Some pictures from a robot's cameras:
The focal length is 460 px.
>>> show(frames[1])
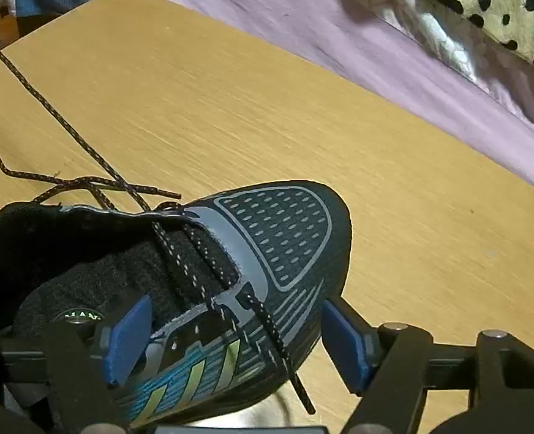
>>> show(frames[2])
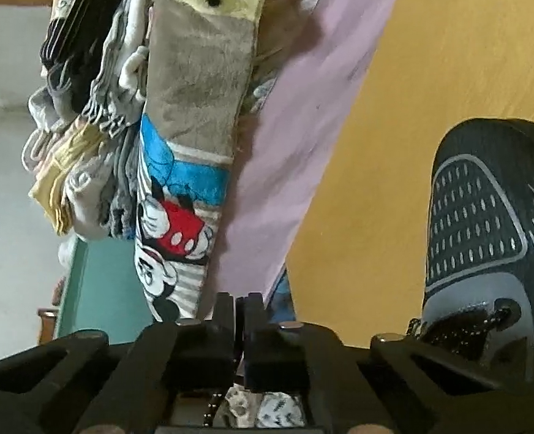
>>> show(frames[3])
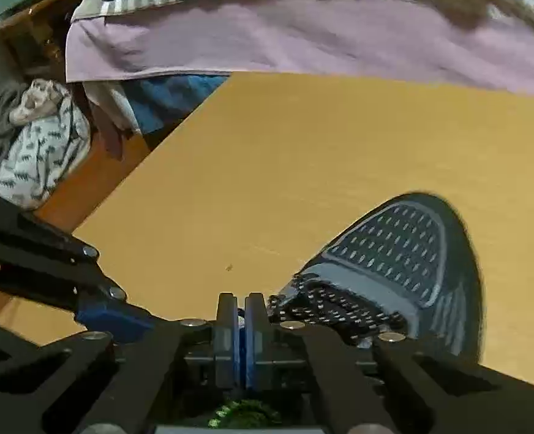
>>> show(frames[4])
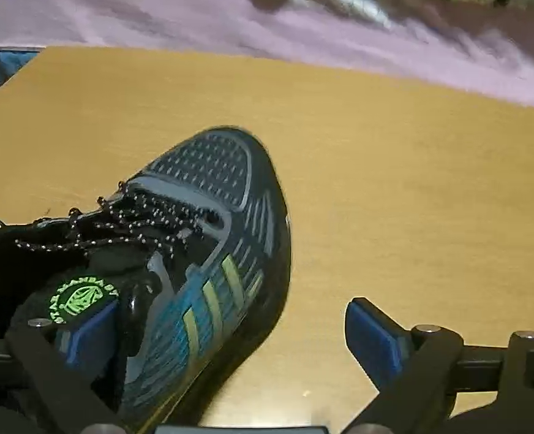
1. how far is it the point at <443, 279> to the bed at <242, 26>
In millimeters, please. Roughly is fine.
373 millimeters
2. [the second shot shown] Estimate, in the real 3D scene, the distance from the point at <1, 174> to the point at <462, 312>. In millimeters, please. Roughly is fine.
2526 millimeters
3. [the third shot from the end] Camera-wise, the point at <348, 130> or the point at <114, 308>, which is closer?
the point at <348, 130>
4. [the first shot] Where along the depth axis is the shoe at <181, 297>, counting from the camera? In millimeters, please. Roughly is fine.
200 millimeters
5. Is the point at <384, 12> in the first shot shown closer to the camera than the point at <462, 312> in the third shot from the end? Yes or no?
no
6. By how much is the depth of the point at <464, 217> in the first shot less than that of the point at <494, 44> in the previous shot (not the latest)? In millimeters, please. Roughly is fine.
54 millimeters
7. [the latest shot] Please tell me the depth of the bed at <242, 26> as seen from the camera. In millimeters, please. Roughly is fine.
503 millimeters
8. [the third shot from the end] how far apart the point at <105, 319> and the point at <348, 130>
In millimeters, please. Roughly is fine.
1104 millimeters
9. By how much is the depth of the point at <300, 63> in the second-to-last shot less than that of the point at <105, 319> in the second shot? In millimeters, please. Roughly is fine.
755 millimeters
